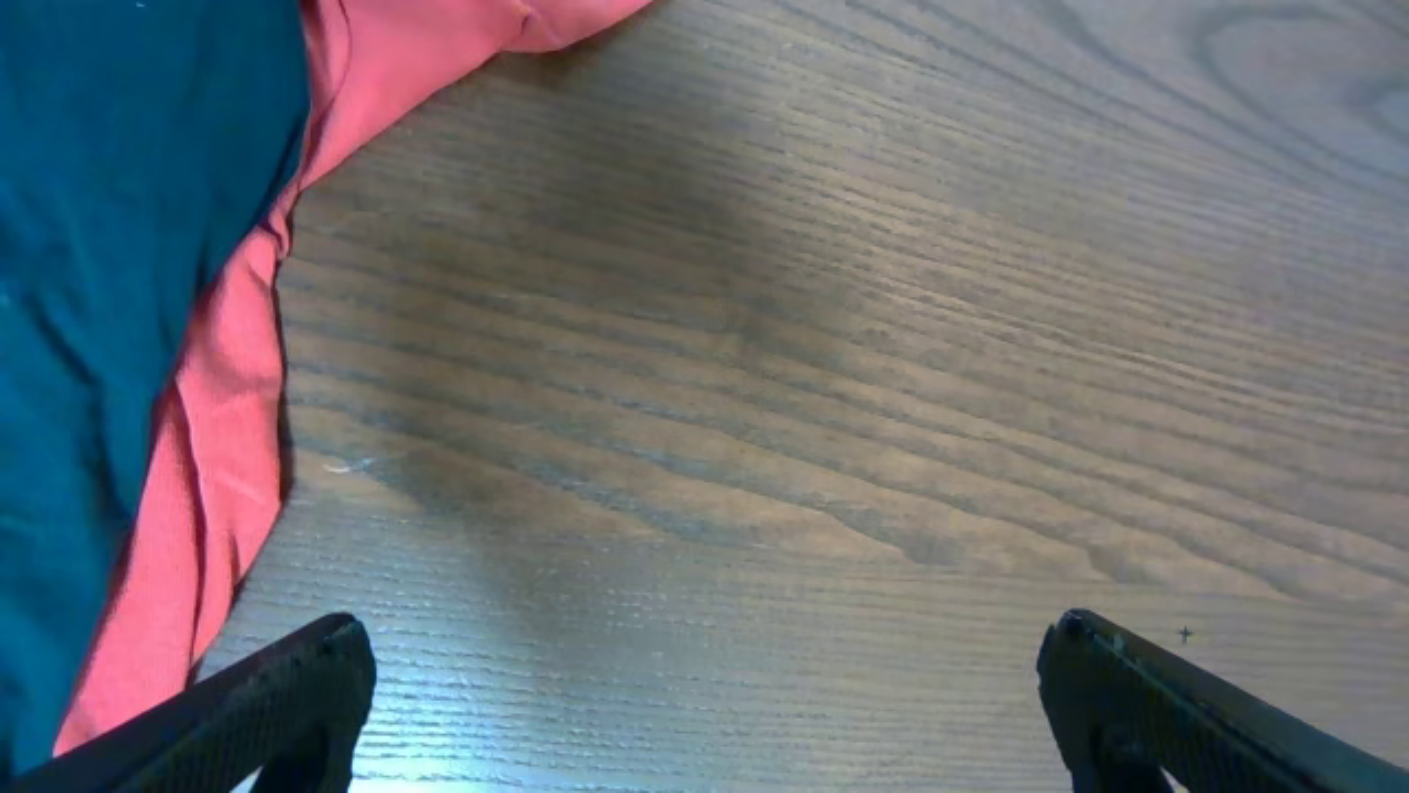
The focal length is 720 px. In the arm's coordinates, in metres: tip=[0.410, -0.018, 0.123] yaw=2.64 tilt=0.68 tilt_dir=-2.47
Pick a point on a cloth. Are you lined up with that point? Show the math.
Cloth: pixel (392, 47)
Going straight down, the gripper lands at: (579, 571)
Gap right in the picture ≈ -0.063 m
Gap up in the picture ≈ 0.152 m
Picture right, in the arm's axes = (cos(yaw), sin(yaw)) = (cos(2.64), sin(2.64)) = (-0.877, 0.481)
Picture up, in the arm's axes = (-sin(yaw), cos(yaw)) = (-0.481, -0.877)
Move = gap right × picture right + gap up × picture up = -0.063 × (-0.877, 0.481) + 0.152 × (-0.481, -0.877) = (-0.018, -0.164) m
Target = tip + move = (0.410, -0.018) + (-0.018, -0.164) = (0.392, -0.182) m
Distance to move = √((-0.018)² + (-0.164)²) = 0.165 m
Lined up (within 0.02 m)? 0.165 ≥ 0.02, so no
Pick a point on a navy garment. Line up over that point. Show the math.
Navy garment: pixel (155, 87)
Going straight down, the gripper lands at: (579, 571)
Gap right in the picture ≈ -0.111 m
Gap up in the picture ≈ 0.118 m
Picture right, in the arm's axes = (cos(yaw), sin(yaw)) = (cos(2.64), sin(2.64)) = (-0.877, 0.481)
Picture up, in the arm's axes = (-sin(yaw), cos(yaw)) = (-0.481, -0.877)
Move = gap right × picture right + gap up × picture up = -0.111 × (-0.877, 0.481) + 0.118 × (-0.481, -0.877) = (0.041, -0.157) m
Target = tip + move = (0.410, -0.018) + (0.041, -0.157) = (0.451, -0.175) m
Distance to move = √(0.041² + (-0.157)²) = 0.162 m
Already lined up (within 0.02 m)? 0.162 ≥ 0.02, so no
